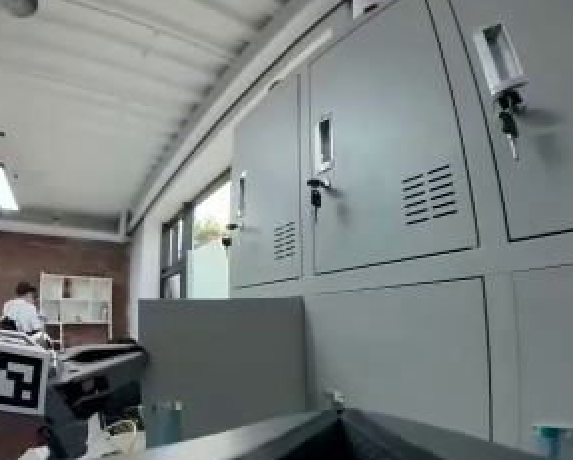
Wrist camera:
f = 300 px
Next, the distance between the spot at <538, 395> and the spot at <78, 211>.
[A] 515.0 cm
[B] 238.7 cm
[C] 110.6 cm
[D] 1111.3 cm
[A] 515.0 cm
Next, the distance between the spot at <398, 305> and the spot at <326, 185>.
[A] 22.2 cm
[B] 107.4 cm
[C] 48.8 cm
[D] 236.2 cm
[A] 22.2 cm
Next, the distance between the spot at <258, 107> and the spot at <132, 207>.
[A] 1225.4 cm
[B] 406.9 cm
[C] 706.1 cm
[B] 406.9 cm
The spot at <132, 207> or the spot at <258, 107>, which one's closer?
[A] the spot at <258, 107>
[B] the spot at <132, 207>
[A] the spot at <258, 107>
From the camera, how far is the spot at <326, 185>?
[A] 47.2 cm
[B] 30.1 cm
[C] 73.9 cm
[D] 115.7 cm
[A] 47.2 cm
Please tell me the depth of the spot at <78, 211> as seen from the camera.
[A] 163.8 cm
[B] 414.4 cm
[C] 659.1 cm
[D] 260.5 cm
[B] 414.4 cm
